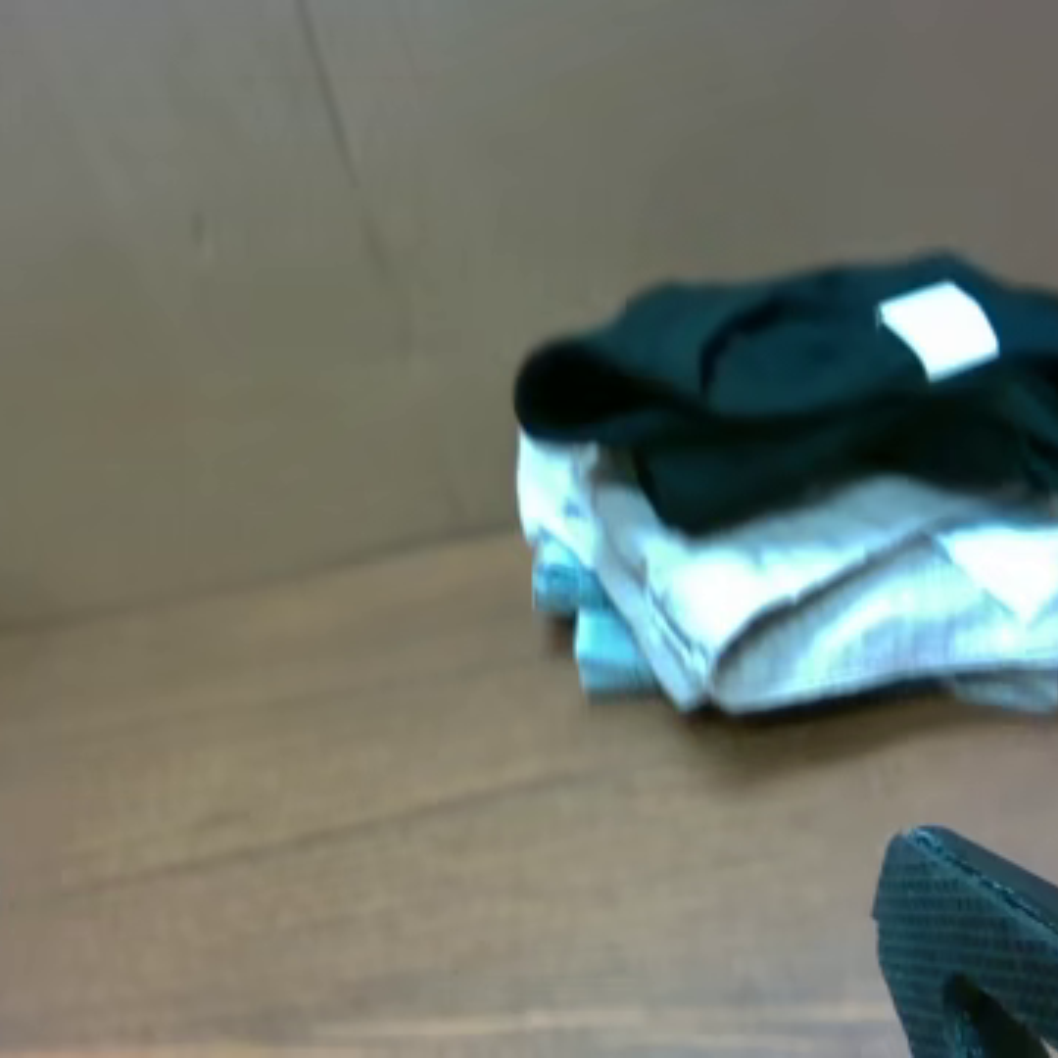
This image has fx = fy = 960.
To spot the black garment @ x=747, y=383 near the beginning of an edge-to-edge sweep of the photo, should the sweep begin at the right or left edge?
Right
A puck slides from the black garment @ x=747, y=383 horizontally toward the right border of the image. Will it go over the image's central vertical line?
No
